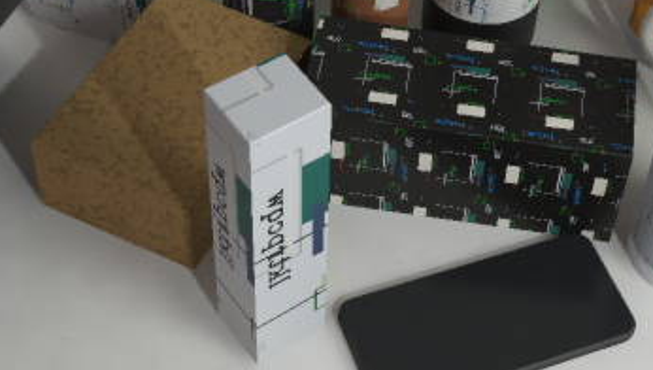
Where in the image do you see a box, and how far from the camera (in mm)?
(474, 127), 806 mm

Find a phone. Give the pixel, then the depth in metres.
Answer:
(484, 323), 0.815 metres

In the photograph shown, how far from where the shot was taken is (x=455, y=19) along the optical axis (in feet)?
3.016

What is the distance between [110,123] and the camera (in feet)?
2.737

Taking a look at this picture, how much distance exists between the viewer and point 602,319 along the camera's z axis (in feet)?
2.681

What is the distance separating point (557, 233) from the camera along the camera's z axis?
33.89 inches

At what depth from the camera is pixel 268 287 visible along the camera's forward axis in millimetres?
755

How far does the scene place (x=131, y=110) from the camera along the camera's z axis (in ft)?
2.758

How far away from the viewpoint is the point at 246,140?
25.94 inches

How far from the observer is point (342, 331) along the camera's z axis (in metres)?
0.818
